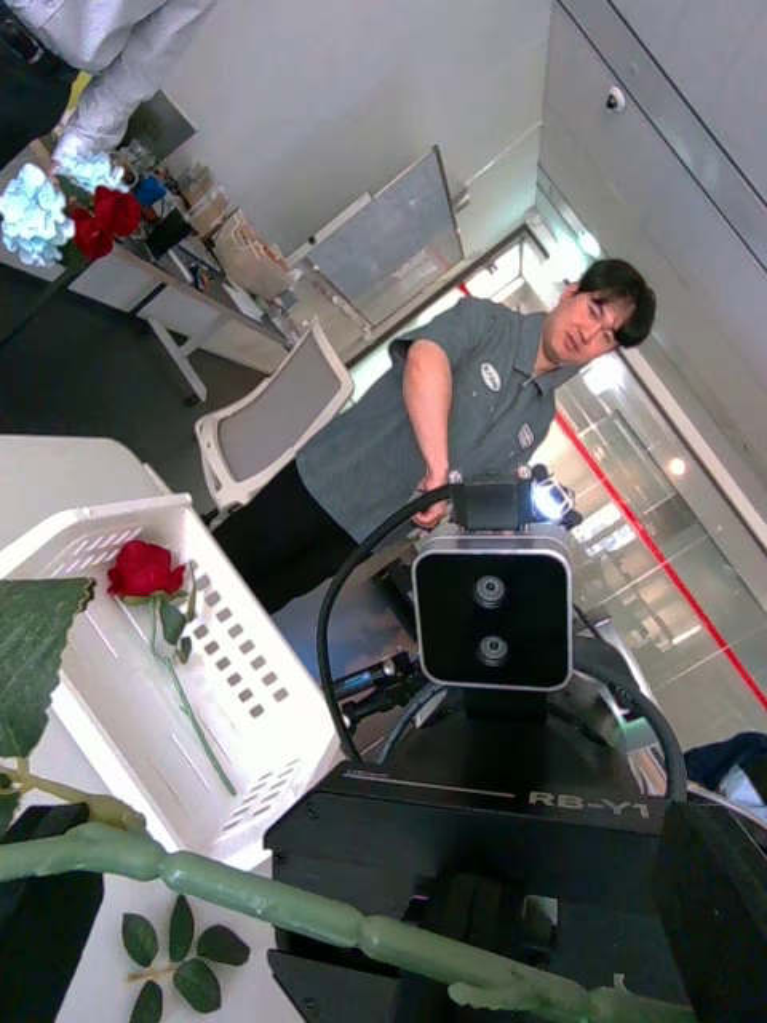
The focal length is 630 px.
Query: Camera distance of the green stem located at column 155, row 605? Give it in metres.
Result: 0.746 m
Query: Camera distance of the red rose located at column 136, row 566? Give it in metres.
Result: 0.732 m
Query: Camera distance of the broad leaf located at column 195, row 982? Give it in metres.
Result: 0.530 m
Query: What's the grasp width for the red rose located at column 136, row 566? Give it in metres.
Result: 0.086 m
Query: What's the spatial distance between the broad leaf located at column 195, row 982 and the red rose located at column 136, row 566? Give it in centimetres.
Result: 41.5 cm
